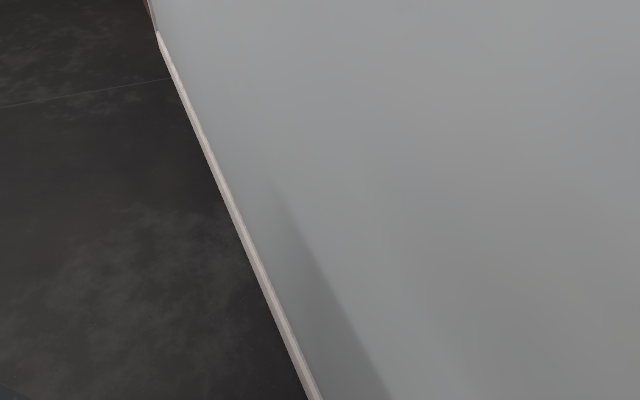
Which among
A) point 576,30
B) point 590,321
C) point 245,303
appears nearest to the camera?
point 576,30

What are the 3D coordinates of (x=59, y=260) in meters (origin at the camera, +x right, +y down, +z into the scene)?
(-0.747, 0.173, 1.092)

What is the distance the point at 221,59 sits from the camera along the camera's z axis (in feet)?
2.444

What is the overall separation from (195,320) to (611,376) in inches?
38.64

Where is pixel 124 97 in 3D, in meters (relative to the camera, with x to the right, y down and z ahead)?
(-0.823, -0.432, 1.605)

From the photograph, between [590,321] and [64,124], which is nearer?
[590,321]

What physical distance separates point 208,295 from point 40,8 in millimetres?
2019

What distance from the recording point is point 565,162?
170mm

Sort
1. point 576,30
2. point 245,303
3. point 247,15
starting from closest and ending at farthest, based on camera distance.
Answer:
point 576,30, point 247,15, point 245,303

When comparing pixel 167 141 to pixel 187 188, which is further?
pixel 167 141

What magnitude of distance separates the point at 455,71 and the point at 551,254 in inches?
4.29

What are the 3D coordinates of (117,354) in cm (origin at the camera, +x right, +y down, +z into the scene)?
(-49.9, 38.1, 94.0)

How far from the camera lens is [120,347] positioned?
95.1 cm

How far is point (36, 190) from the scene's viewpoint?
124.9 cm

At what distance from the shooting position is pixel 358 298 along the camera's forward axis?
0.451 meters

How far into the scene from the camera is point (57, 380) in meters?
0.892

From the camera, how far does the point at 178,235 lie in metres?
1.179

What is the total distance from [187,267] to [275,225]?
19.56 inches

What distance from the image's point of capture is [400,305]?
0.357 m

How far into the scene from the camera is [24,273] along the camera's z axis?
105.8 cm

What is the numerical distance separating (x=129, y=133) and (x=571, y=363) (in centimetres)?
156.7

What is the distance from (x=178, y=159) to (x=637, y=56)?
1410mm

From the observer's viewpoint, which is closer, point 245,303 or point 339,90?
point 339,90
